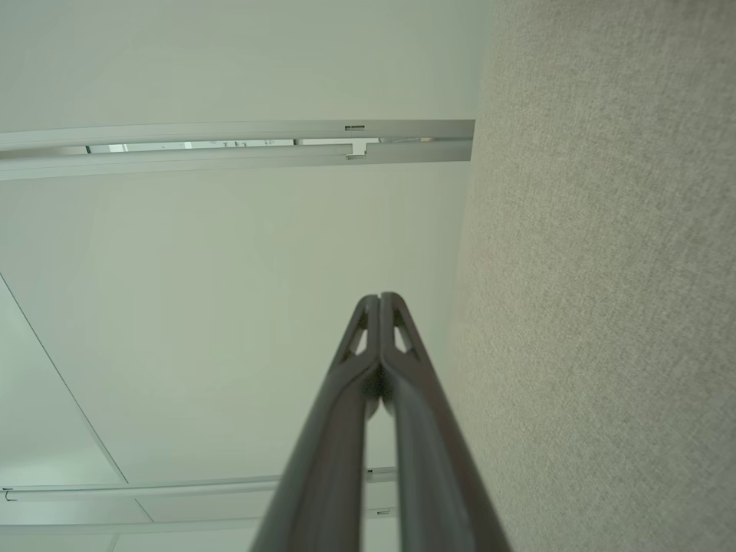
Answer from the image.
- quick q: pixel <86, 487> under 70 cm from the cam? Yes or no?
- No
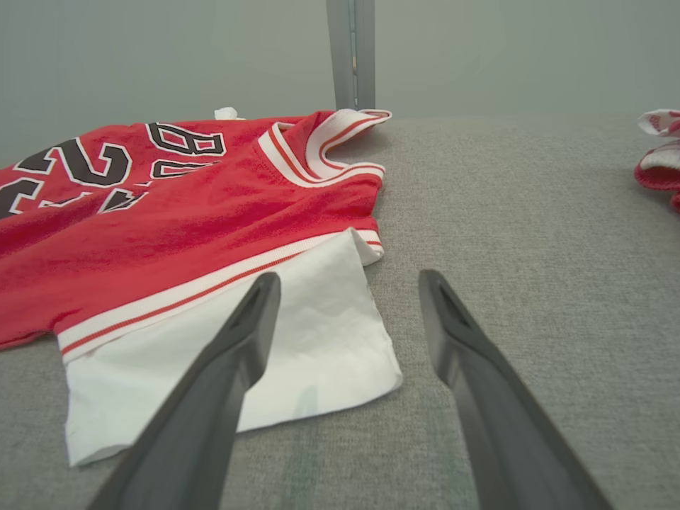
- quick q: pixel <84, 361> under 28 cm from the cam? Yes or no?
- Yes
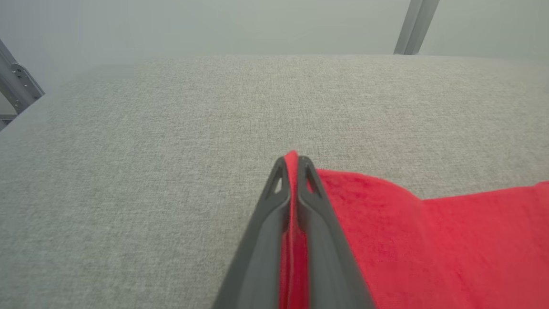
- quick q: pixel <341, 160> under 30 cm from the cam? Yes or no?
- Yes
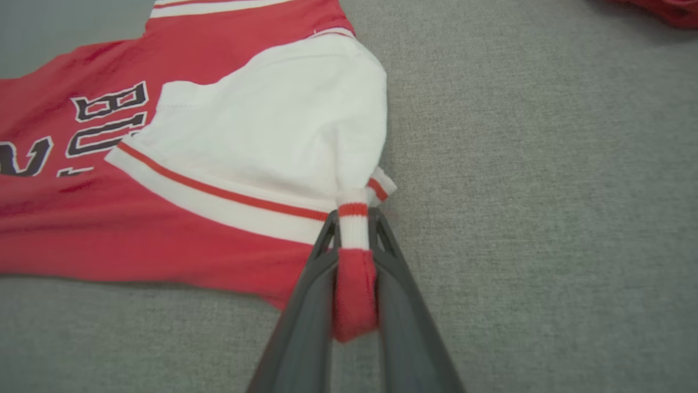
- quick q: pixel <131, 191> under 33 cm from the cam? Yes or no?
- Yes
